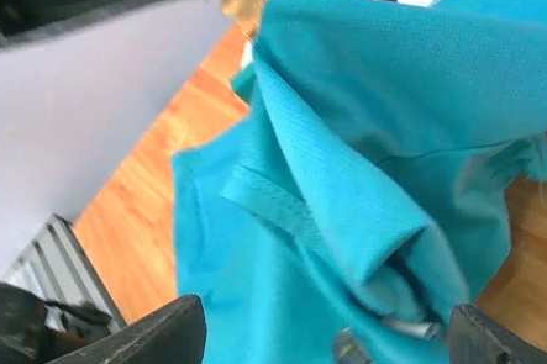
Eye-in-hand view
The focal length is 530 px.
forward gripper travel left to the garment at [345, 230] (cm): 2.7
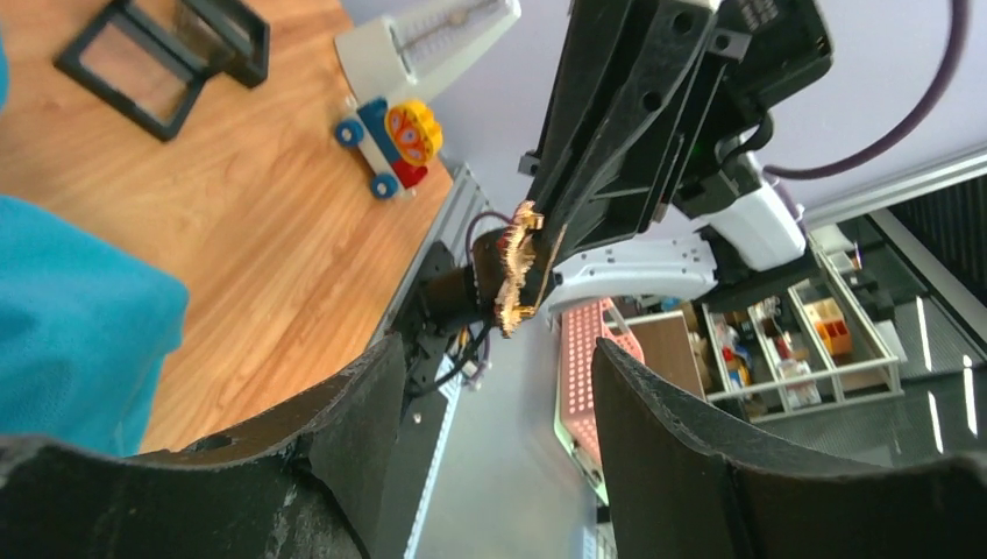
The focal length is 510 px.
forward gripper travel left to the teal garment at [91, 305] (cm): 1.4
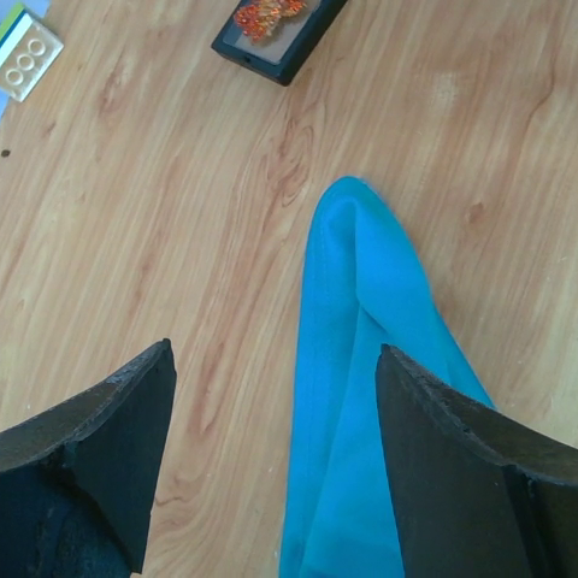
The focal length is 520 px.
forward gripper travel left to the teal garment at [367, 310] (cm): 4.6
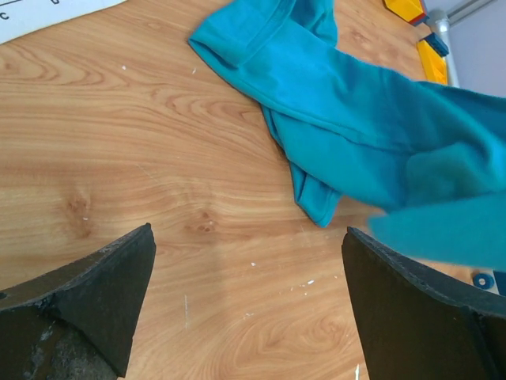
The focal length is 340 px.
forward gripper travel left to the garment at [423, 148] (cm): 15.9
